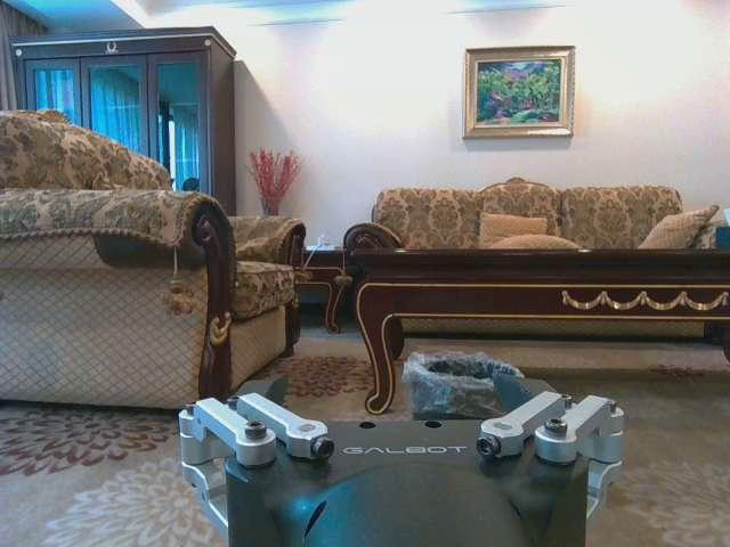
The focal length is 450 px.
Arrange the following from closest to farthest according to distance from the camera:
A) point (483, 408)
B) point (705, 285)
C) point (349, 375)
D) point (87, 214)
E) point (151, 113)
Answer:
1. point (483, 408)
2. point (87, 214)
3. point (705, 285)
4. point (349, 375)
5. point (151, 113)

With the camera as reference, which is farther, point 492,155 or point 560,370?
point 492,155

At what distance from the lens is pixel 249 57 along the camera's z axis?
11.815 ft

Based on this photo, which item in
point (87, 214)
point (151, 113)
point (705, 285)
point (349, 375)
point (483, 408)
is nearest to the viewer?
point (483, 408)

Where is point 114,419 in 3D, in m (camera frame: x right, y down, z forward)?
(-0.762, 0.424, 1.350)

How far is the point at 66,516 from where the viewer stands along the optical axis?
2.835ft

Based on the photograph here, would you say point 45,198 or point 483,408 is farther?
point 45,198

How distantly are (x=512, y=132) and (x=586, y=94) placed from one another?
0.602 metres

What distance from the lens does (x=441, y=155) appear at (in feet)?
11.410

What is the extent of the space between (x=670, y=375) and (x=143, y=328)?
197.8cm

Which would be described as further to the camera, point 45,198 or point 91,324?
point 91,324

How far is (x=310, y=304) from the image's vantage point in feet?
11.345

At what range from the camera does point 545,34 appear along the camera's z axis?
3.352 metres

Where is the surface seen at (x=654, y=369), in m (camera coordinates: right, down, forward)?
(1.236, 0.389, 1.930)

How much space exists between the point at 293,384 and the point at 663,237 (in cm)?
236.0

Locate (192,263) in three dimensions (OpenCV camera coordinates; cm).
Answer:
(-48.8, -4.4, 125.4)

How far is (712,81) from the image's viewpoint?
10.593 ft

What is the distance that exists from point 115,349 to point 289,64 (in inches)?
116.64

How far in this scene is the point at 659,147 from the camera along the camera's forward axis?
3.291 m

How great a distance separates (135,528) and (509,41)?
3.729 m

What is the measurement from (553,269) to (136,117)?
10.752ft

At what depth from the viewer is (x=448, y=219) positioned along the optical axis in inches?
125.12

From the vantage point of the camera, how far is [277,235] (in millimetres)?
2042
